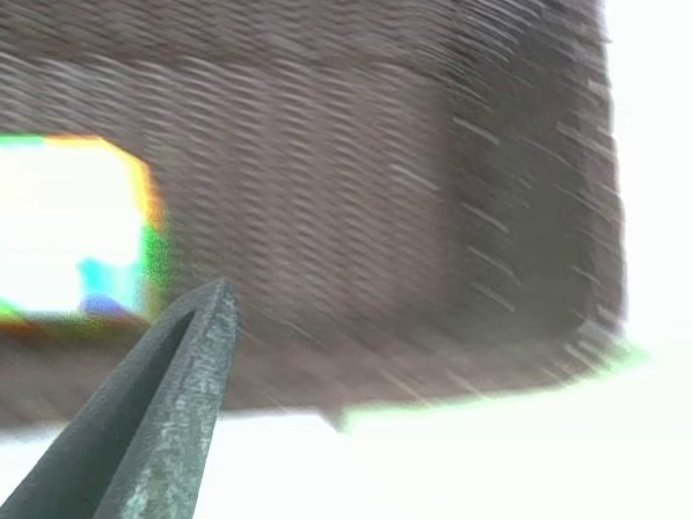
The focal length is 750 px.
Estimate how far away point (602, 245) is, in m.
0.265
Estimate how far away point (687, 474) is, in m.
0.356
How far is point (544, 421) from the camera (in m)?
0.348
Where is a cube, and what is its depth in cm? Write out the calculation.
Pixel: (36, 231)
Endpoints: (42, 334), (46, 135)
Apparent size = √((46 − 42)² + (334 − 135)²) = 199 px
Actual size ≈ 7.1 cm
Distance from the camera = focal length × actual size ÷ apparent size = 750 × 7.1 ÷ 199 = 26.8 cm
